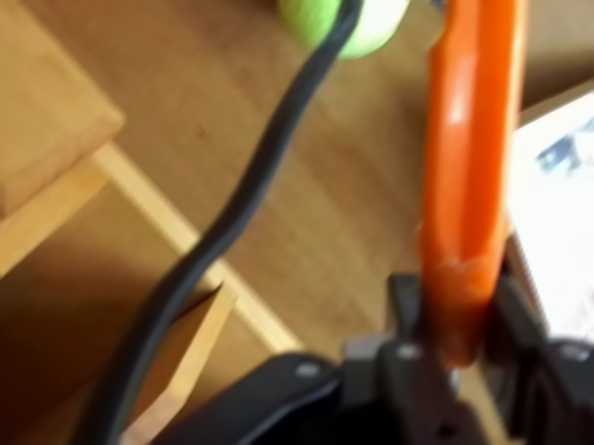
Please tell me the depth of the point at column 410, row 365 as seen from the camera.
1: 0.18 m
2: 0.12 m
2
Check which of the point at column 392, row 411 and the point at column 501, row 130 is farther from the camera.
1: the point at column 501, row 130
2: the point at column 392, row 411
1
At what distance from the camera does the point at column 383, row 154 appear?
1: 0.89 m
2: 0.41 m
2
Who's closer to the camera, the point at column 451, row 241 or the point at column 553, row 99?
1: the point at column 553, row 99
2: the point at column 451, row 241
2
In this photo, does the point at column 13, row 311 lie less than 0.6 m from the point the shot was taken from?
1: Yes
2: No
1
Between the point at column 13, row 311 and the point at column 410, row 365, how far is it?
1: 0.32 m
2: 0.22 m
2
